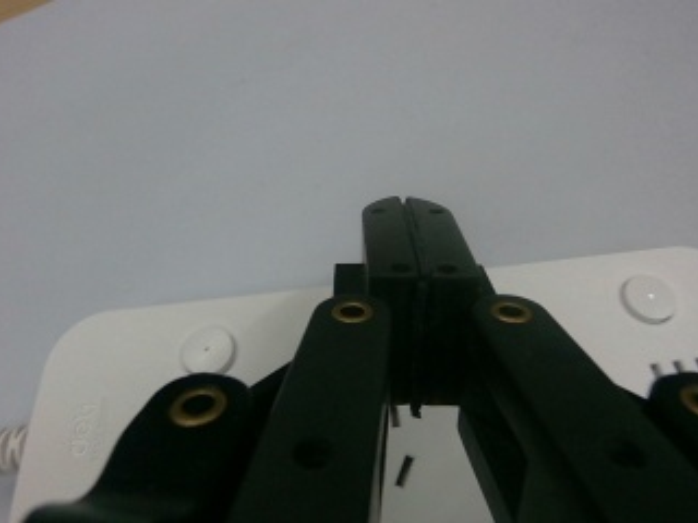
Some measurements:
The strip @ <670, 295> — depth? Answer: 13.2 cm.
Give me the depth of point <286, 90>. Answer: 23.5 cm.
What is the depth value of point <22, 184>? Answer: 21.2 cm.
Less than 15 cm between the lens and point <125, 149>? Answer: No.
